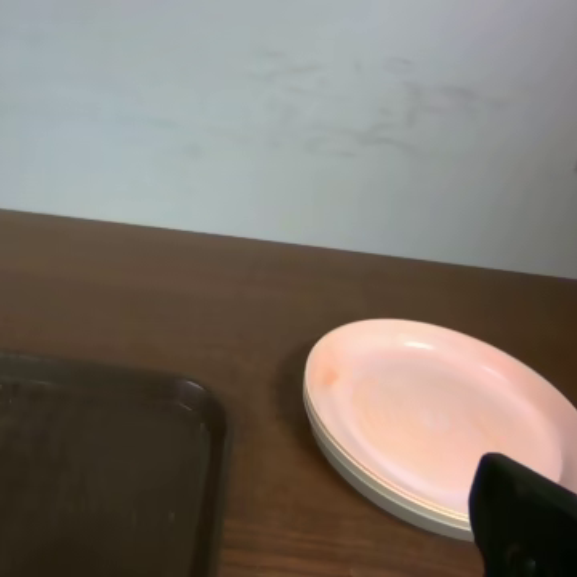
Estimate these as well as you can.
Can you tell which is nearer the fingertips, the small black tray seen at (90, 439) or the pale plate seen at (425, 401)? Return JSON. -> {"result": "small black tray"}
